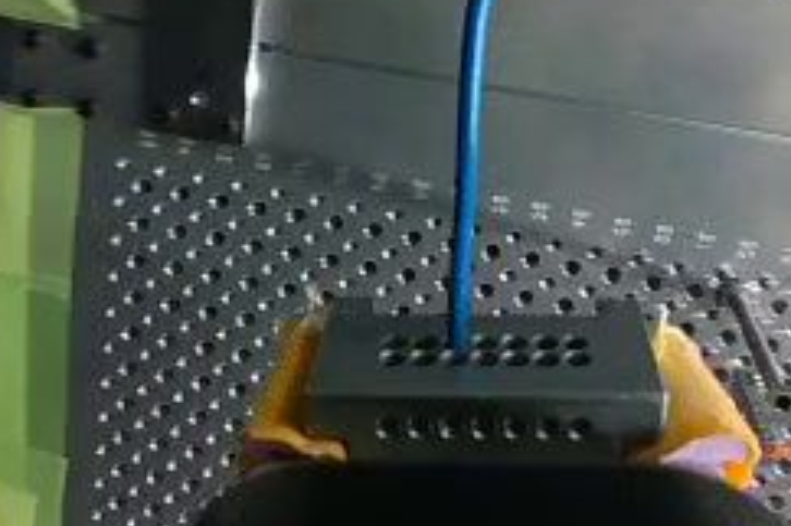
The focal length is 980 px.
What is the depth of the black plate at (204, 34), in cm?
49.5
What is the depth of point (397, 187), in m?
0.48
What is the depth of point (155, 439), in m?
0.53
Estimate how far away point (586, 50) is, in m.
0.46
